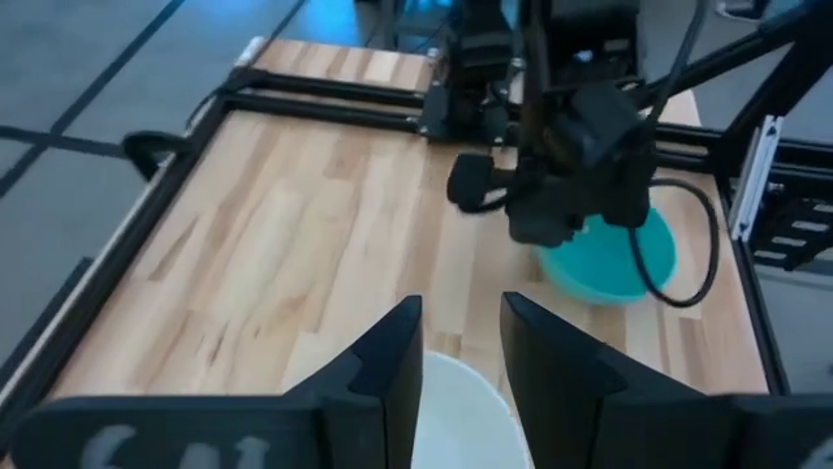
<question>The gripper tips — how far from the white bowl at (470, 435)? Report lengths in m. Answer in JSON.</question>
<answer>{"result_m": 0.223}</answer>
